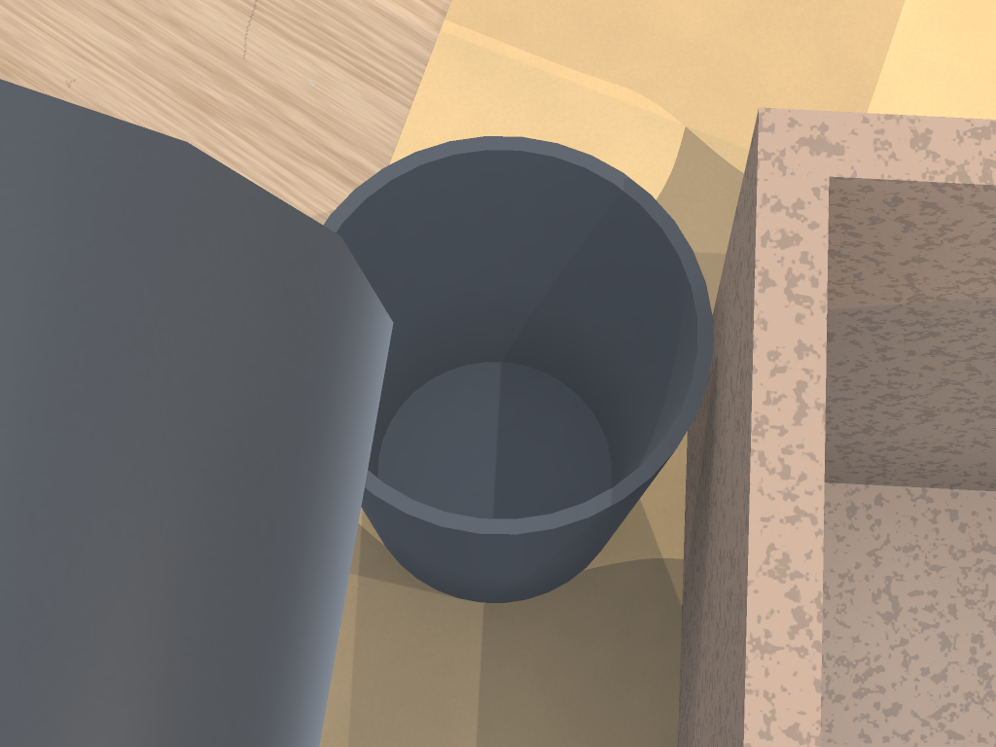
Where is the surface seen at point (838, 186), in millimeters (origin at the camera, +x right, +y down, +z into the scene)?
(58, -32, 532)

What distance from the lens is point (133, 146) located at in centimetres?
28.6

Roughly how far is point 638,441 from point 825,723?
74 millimetres

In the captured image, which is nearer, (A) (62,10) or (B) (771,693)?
(B) (771,693)

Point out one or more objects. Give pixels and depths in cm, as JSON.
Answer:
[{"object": "cup", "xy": [521, 358], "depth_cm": 69.0}]

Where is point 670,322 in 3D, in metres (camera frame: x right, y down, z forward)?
(0.034, -0.010, 0.622)

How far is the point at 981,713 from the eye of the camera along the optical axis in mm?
668

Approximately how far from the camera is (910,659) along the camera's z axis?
0.67m

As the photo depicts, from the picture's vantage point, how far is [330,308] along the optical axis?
0.995 ft

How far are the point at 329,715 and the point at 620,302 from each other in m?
0.11

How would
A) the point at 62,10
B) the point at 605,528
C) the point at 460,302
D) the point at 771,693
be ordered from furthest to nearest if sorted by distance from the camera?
the point at 62,10 → the point at 460,302 → the point at 605,528 → the point at 771,693

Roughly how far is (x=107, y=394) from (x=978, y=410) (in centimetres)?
38.1

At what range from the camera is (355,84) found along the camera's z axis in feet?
2.36

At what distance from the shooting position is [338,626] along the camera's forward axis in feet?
1.03

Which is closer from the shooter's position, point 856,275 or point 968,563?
point 856,275

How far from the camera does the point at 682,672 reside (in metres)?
0.67

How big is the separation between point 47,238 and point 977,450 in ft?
1.33

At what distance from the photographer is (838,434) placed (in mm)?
654
